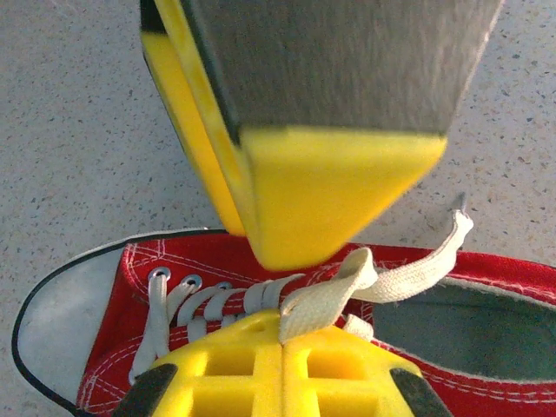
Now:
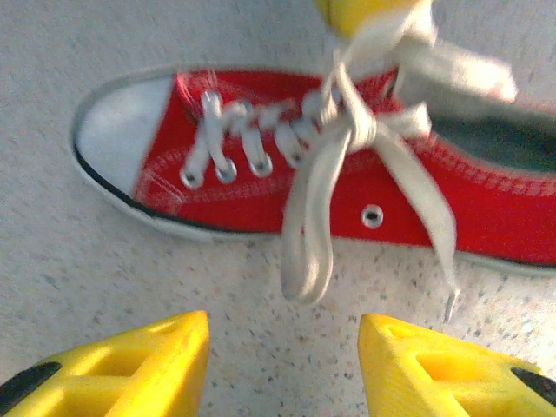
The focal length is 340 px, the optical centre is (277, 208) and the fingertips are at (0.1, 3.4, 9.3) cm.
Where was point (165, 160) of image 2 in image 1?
[112, 360]
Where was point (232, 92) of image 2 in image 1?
[182, 266]
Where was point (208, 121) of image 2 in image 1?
[152, 311]
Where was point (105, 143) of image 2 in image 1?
[47, 345]
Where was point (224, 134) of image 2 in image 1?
[170, 325]
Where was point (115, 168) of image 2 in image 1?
[58, 375]
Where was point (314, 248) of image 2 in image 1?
out of view
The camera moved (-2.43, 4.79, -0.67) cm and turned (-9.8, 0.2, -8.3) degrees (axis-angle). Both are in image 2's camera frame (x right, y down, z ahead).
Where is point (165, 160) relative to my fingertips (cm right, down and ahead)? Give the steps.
Same point in image 1: (112, 360)
Lens distortion: small
With the camera's turn undone = (112, 360) rotated by (9.8, -0.2, 8.3) degrees = (104, 271)
Parallax in y = 271 - 160 = 111 px
Pixels from centre = 271 - 208 = 63 px
Depth = (focal length * move down - pixels from centre * move ahead) / parallax = (340 * 4.79 - 63 * (-0.67)) / 111 = (1628.6 - (-42.21)) / 111 = 1670.81 / 111 = 15.1 cm
Right of the camera = (x - centre x) * depth / focal length = (165 - 277) * 15.1 / 340 = -5.0 cm
Down from the camera = (y - centre y) * depth / focal length = (160 - 208) * 15.1 / 340 = -2.1 cm
Offset = (right, down, depth) - fingertips = (-5.0, -2.1, 15.1) - (0.1, 3.4, 9.3) = (-5.1, -5.5, 5.8) cm
Between the fingers? no
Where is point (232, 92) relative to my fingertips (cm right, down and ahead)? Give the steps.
Same point in image 1: (182, 266)
Lens distortion: small
With the camera's turn undone = (182, 266) rotated by (9.8, -0.2, 8.3) degrees = (179, 193)
Parallax in y = 193 - 92 = 101 px
Pixels from centre = 193 - 208 = -15 px
Depth = (focal length * move down - pixels from centre * move ahead) / parallax = (340 * 4.79 - (-15) * (-0.67)) / 101 = (1628.6 - 10.05) / 101 = 1618.55 / 101 = 16.0 cm
Right of the camera = (x - centre x) * depth / focal length = (232 - 277) * 16.0 / 340 = -2.1 cm
Down from the camera = (y - centre y) * depth / focal length = (92 - 208) * 16.0 / 340 = -5.5 cm
Offset = (right, down, depth) - fingertips = (-2.1, -5.5, 16.0) - (0.1, 3.4, 9.3) = (-2.2, -8.9, 6.7) cm
Between the fingers? no
